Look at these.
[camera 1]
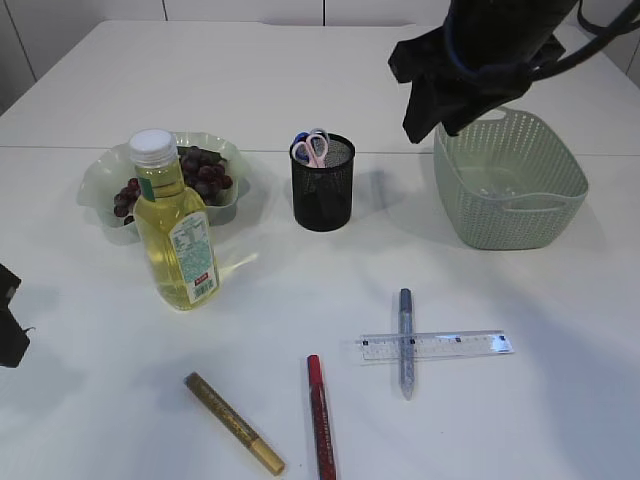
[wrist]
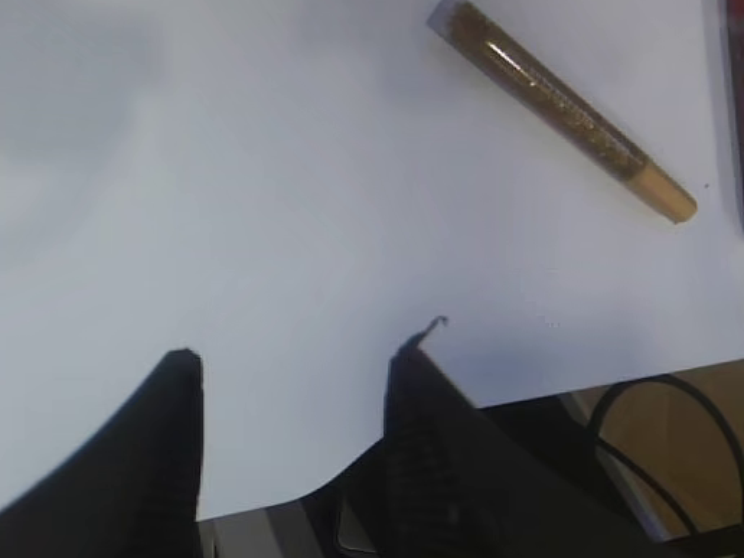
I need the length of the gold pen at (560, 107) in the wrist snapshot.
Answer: 136 millimetres
